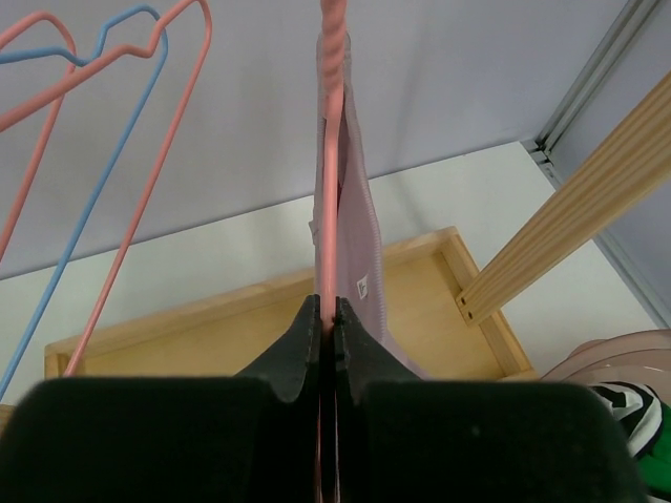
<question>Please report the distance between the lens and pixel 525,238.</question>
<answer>15.9in</answer>
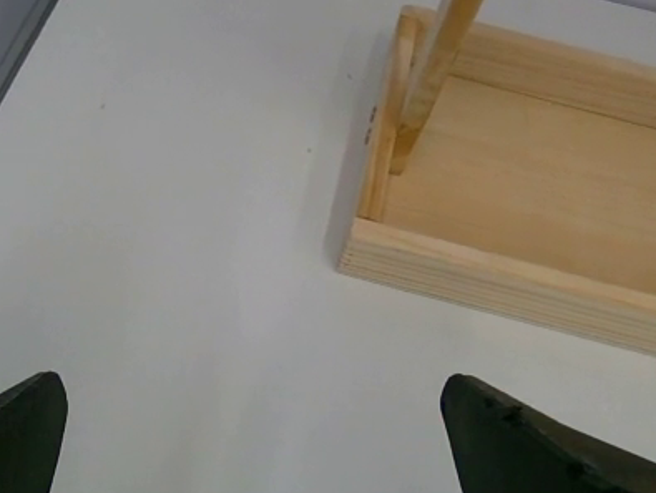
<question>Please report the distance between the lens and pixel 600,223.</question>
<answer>21.1in</answer>
